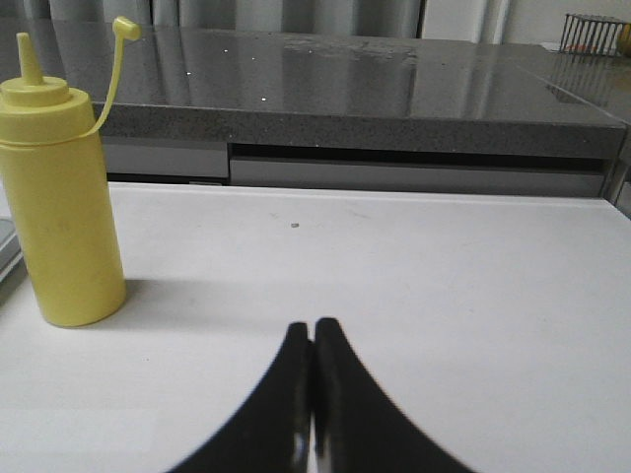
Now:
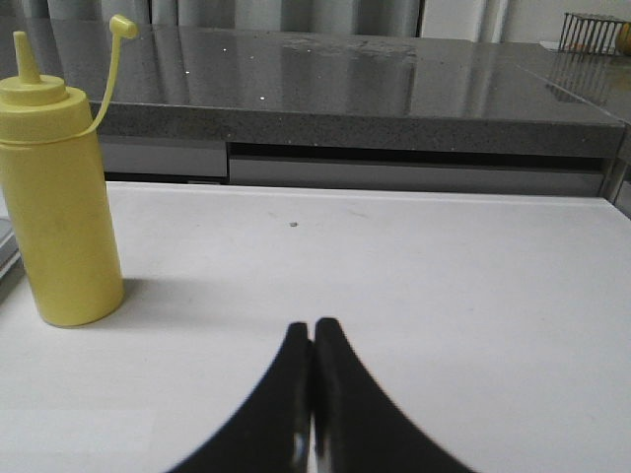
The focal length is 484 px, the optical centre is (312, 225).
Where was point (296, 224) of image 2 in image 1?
[297, 224]
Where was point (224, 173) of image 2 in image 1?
[225, 174]
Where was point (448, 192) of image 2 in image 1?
[448, 193]
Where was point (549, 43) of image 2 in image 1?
[550, 44]
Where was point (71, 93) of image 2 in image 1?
[74, 94]
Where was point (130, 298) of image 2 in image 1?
[132, 298]
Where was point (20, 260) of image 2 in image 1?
[22, 261]
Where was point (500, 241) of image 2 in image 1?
[501, 242]
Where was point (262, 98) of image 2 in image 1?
[264, 99]
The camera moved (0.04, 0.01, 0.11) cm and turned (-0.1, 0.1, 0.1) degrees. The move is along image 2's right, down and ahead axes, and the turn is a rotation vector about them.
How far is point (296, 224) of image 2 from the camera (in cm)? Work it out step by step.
Same point in image 1: (297, 224)
Lens distortion: small
Without the rotation = (297, 224) rotated by (0.1, -0.1, -0.1) degrees = (296, 223)
Parallax in y = 223 - 224 = -1 px, too small to triangulate
Depth ≈ 51.3 cm
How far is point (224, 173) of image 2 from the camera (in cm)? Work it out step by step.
Same point in image 1: (225, 174)
Lens distortion: small
Without the rotation = (225, 174) rotated by (0.1, -0.1, -0.1) degrees = (224, 173)
Parallax in x = 224 - 224 = 0 px, too small to triangulate
Depth ≈ 59.6 cm
